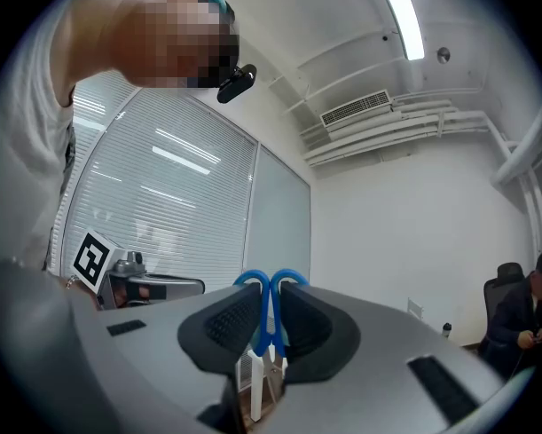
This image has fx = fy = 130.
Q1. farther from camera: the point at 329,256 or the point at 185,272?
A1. The point at 329,256, it's more distant.

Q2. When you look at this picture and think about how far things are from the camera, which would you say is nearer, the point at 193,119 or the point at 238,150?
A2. The nearer one is the point at 193,119.

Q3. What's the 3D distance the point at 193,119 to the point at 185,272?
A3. About 107 cm.

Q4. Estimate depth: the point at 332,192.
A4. The point at 332,192 sits about 204 cm away.

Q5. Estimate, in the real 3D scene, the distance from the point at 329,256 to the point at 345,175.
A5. Around 129 cm.

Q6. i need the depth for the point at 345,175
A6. Somewhere near 196 cm.

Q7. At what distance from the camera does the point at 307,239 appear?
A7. Depth: 176 cm.

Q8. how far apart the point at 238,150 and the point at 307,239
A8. Just about 135 cm.

